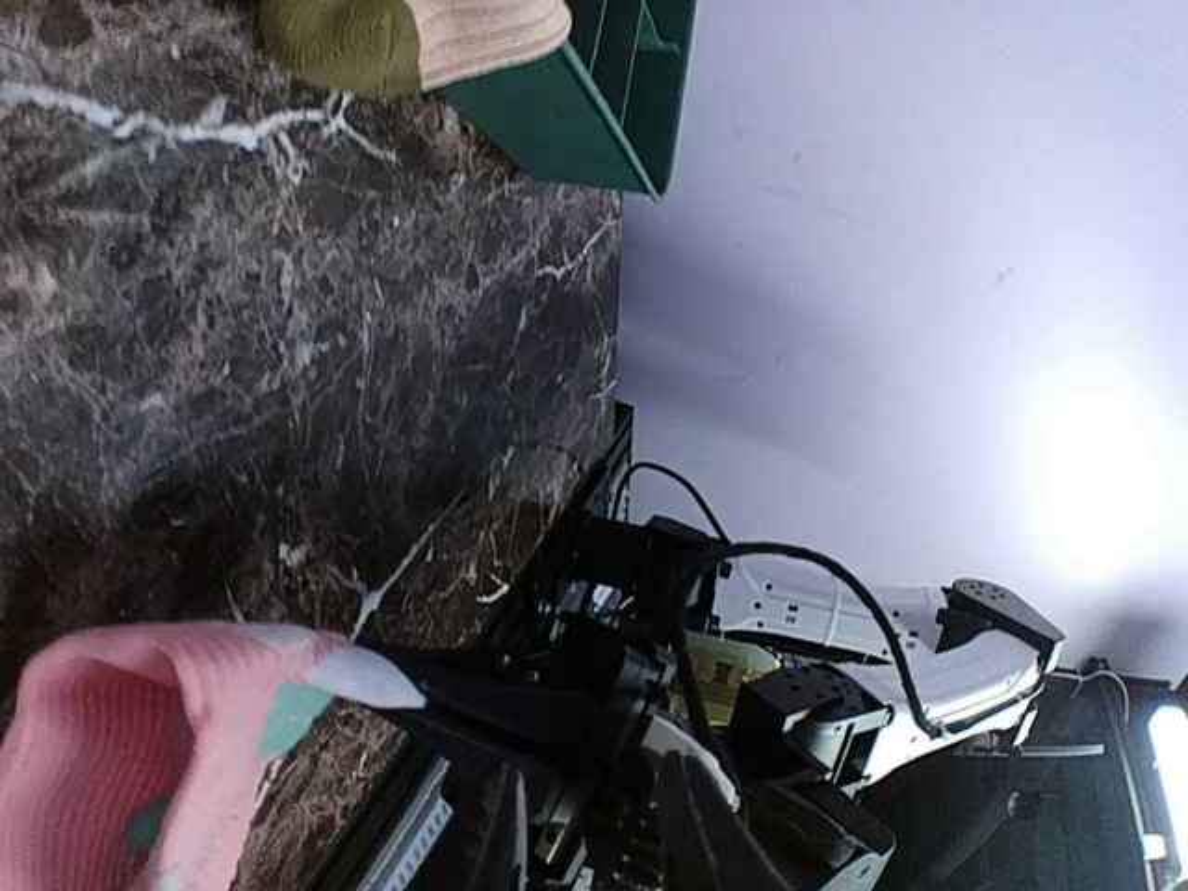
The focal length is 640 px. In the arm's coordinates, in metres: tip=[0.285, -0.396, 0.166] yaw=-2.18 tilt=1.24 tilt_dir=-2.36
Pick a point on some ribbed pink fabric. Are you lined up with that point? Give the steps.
Ribbed pink fabric: at (134, 713)
Where the gripper would land, going straight down: (58, 544)
Error right in the image ≈ -0.017 m (measured parallel to the ground, though from here the point appears right of the landing spot)
Error up in the image ≈ -0.037 m
Image right, in the arm's axes = (cos(yaw), sin(yaw)) = (cos(-2.18), sin(-2.18)) = (-0.572, -0.820)
Image up, in the arm's axes = (-sin(yaw), cos(yaw)) = (0.820, -0.572)
Move = error right × image right + error up × image up = -0.017 × (-0.572, -0.820) + (-0.037) × (0.820, -0.572) = (-0.021, 0.035) m
Goal = tip + move = (0.285, -0.396) + (-0.021, 0.035) = (0.264, -0.361) m
Distance to move = √((-0.021)² + 0.035²) = 0.041 m
Lined up (within 0.02 m)? 0.041 ≥ 0.02, so no
